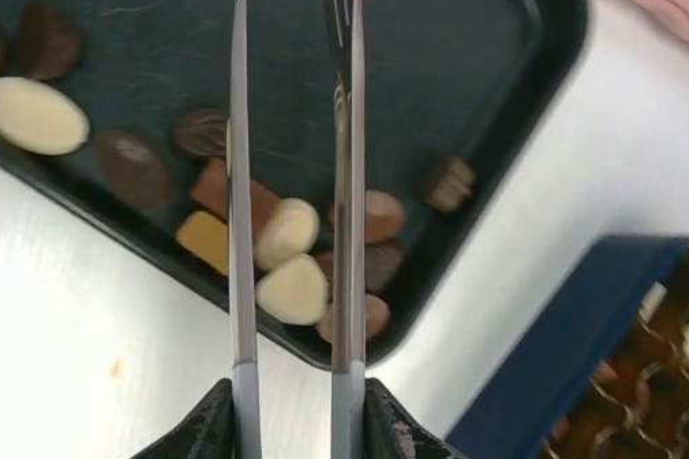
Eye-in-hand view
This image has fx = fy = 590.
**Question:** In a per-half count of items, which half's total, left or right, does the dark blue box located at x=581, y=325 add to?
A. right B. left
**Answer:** A

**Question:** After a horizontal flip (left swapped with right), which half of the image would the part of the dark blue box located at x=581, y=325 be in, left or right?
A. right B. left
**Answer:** B

